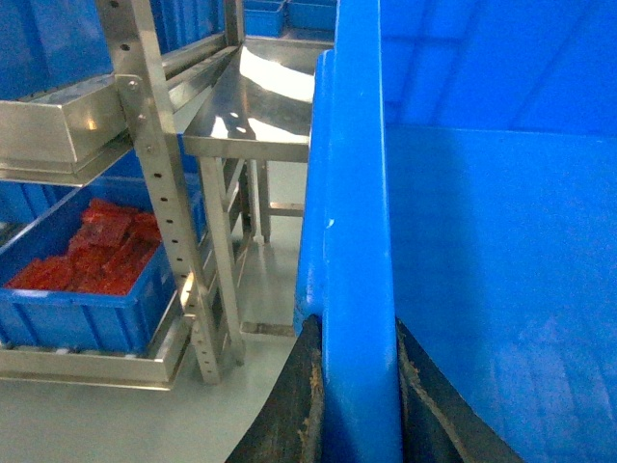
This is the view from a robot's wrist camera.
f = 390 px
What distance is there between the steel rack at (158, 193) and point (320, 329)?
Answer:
I'd say 26.5 in.
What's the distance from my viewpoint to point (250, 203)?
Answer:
The camera is 55.5 in from point (250, 203).
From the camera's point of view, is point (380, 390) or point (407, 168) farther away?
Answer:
Point (407, 168), I'd say.
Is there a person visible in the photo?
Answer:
No, nobody is visible.
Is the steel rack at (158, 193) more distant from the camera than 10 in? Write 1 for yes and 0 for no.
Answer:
1
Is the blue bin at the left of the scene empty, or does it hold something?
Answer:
It holds red items.
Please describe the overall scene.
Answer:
A metal framework stands on a pale grey floor, with blue surfaces around it and to the right. A long blue strip runs vertically through the foreground, with dark gripper jaws at the bottom edge. At the left, there is a container with crumpled-looking contents.
